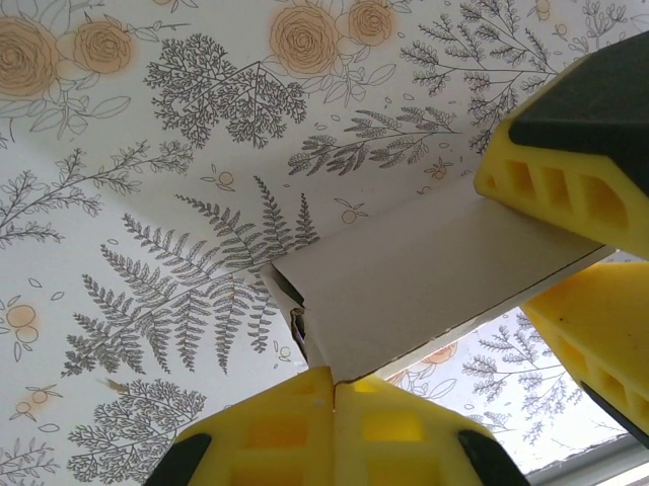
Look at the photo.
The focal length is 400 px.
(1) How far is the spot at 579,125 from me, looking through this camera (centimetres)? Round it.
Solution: 7
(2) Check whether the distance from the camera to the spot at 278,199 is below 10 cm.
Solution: no
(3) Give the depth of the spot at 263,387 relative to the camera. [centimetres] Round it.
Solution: 23
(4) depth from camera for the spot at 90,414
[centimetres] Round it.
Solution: 21
